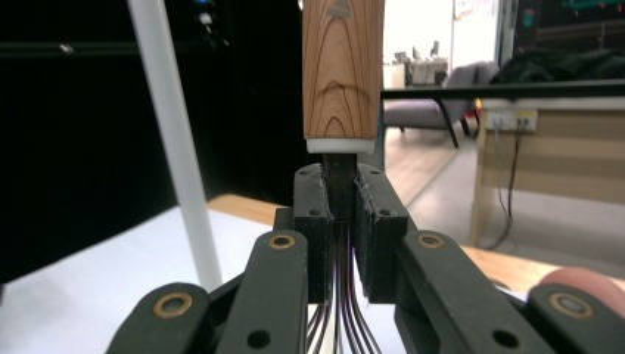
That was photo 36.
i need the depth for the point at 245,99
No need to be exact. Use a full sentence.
Relative to the camera, the point at 245,99 sits at a depth of 5ft.

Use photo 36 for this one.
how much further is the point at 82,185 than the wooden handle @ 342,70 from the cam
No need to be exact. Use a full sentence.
The depth gap between the wooden handle @ 342,70 and the farther point at 82,185 is 3ft.

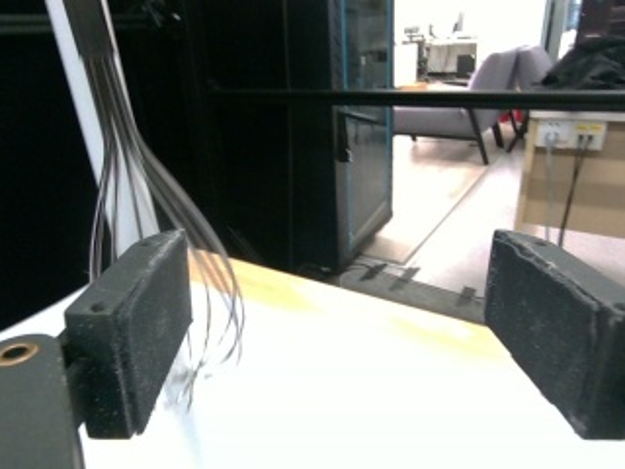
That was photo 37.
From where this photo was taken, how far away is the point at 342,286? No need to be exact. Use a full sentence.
Along the camera's viewing axis, the point at 342,286 is 6ft out.

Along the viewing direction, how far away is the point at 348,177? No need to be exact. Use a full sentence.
Relative to the camera, the point at 348,177 sits at a depth of 6ft.

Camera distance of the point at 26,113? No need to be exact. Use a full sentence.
The point at 26,113 has a depth from the camera of 4ft.

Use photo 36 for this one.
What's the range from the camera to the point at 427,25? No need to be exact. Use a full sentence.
In camera coordinates, the point at 427,25 has a depth of 15ft.

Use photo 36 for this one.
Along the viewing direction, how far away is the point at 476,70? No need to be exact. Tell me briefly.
From the lens, the point at 476,70 is about 11ft away.

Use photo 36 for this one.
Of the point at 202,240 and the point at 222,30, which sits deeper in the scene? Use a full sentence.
Of the point at 202,240 and the point at 222,30, the camera is farther from the point at 222,30.

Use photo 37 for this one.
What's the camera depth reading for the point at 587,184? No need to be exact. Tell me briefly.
Measured from the camera, the point at 587,184 is 4ft away.

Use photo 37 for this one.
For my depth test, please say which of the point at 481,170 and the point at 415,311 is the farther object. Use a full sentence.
Comparing the point at 481,170 with the point at 415,311, the object at greater depth is the point at 481,170.

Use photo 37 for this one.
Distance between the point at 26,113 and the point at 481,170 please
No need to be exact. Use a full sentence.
From the point at 26,113 to the point at 481,170 it is 9ft.

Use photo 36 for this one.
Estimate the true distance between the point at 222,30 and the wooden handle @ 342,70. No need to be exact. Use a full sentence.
Measured point to point, the point at 222,30 and the wooden handle @ 342,70 are 5ft apart.

